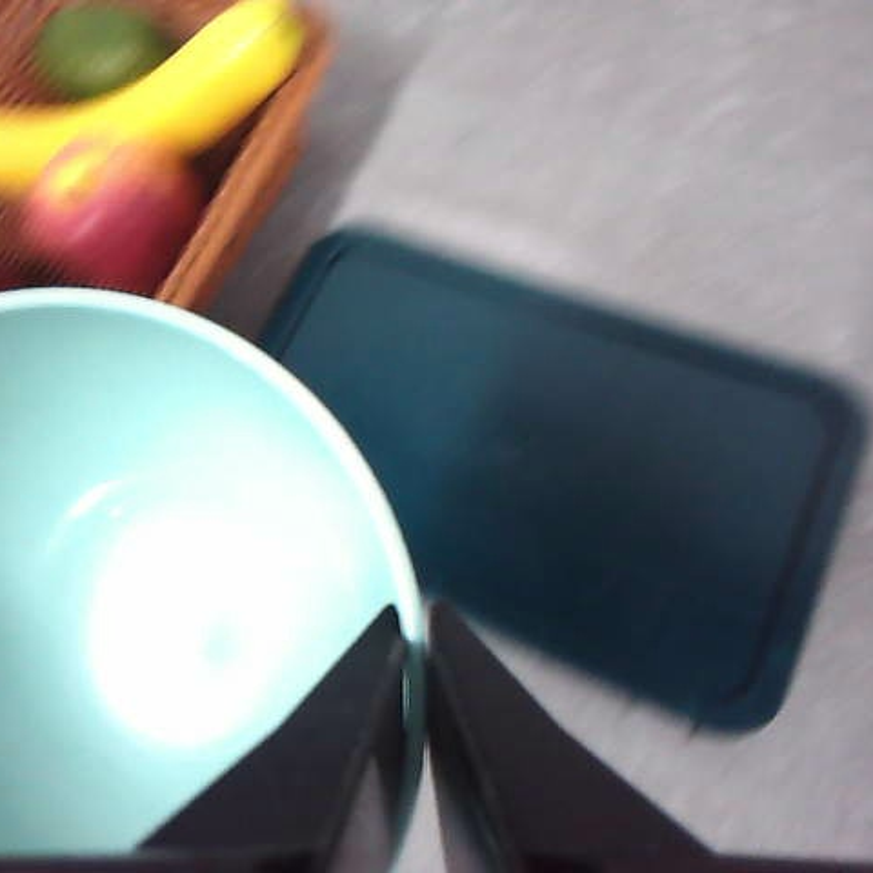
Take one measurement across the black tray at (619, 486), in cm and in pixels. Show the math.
Physical span ≈ 15.2 cm
Edge pixels: (491, 620), (590, 306)
Span in the image = √((590 − 491)² + (620 − 306)²) = 329 px
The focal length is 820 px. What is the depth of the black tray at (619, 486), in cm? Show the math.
Depth = focal length × physical span / span in the image = 820 × 15.2 / 329 = 37.9 cm
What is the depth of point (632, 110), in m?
0.427
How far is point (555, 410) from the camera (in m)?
0.371
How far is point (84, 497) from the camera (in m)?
0.167
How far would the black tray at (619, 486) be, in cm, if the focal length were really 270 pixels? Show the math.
Depth = focal length × physical span / span in the image = 270 × 15.2 / 329 = 12.5 cm
